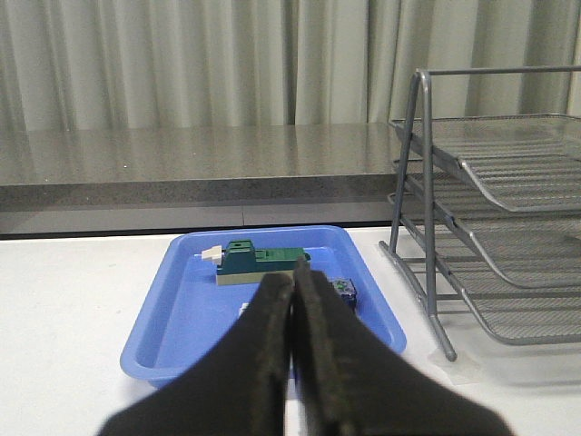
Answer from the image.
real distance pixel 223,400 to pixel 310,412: 20 millimetres.
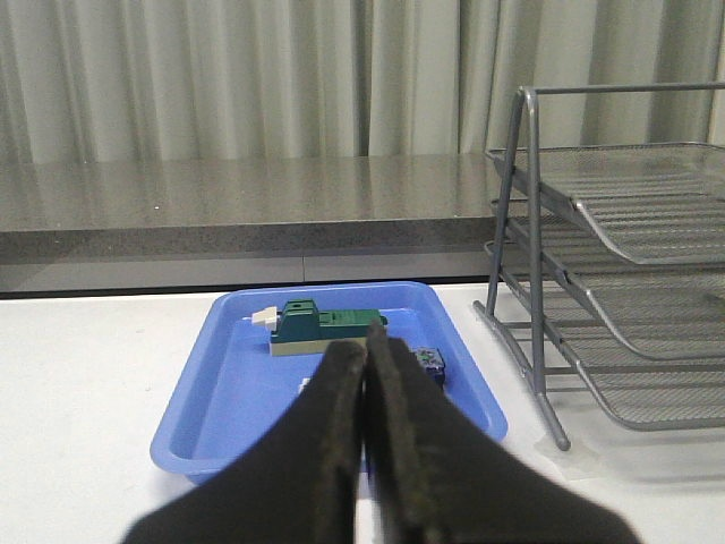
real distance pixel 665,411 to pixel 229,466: 479 millimetres.
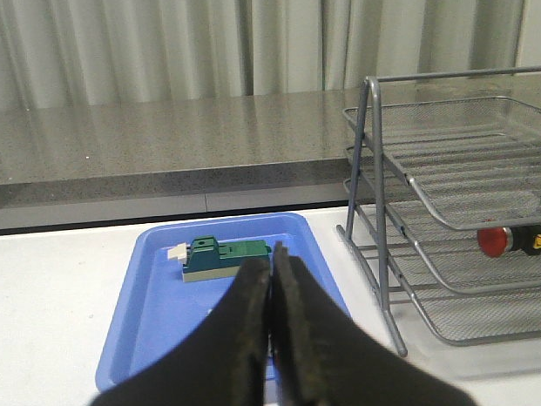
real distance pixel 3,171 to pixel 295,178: 524 millimetres.
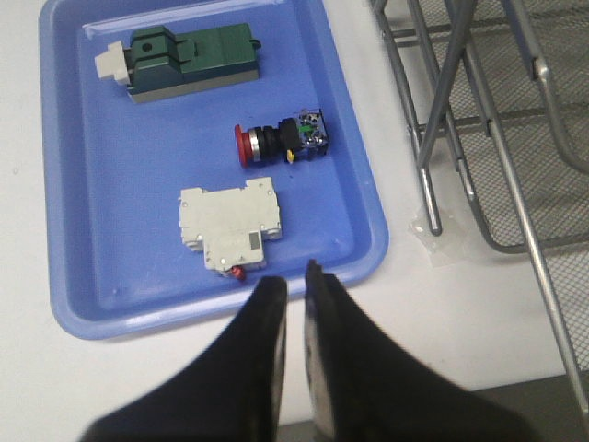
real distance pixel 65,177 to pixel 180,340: 165 millimetres.
